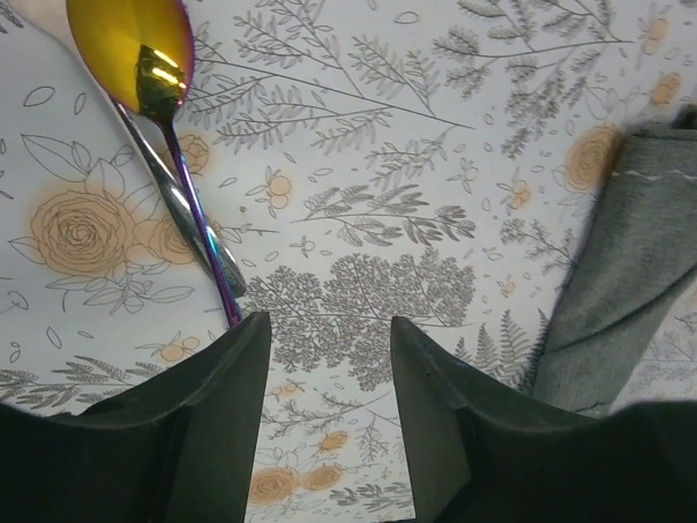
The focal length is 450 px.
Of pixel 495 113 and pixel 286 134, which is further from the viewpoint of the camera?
pixel 495 113

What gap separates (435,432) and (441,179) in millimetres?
181

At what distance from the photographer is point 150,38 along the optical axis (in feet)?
0.502

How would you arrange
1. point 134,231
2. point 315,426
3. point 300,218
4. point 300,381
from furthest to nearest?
point 315,426
point 300,381
point 300,218
point 134,231

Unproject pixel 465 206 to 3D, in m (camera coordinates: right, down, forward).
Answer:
(0.066, -0.031, 0.260)

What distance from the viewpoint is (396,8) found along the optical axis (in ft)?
0.643

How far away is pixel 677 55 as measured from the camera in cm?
26.3

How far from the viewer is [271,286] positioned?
0.239m

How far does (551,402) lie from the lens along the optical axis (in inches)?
13.56

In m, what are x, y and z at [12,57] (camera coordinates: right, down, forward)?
(-0.120, -0.073, 0.156)

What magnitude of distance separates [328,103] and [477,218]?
0.114 m

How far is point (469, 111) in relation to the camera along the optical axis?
0.761 feet

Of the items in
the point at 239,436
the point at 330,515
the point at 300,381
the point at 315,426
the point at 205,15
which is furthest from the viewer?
the point at 330,515

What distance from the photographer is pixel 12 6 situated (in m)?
0.150

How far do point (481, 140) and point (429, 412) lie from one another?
189 millimetres

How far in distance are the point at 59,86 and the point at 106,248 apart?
2.72 inches

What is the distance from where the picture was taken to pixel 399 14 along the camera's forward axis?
0.198 metres

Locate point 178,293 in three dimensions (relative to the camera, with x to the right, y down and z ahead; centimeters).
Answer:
(-8.5, 1.6, 22.2)

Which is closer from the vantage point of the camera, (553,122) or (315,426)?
(553,122)

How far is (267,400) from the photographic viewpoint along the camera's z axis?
27.7cm

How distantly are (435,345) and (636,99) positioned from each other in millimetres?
241

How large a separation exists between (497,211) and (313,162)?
12.0 centimetres

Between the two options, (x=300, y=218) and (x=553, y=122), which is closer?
(x=300, y=218)
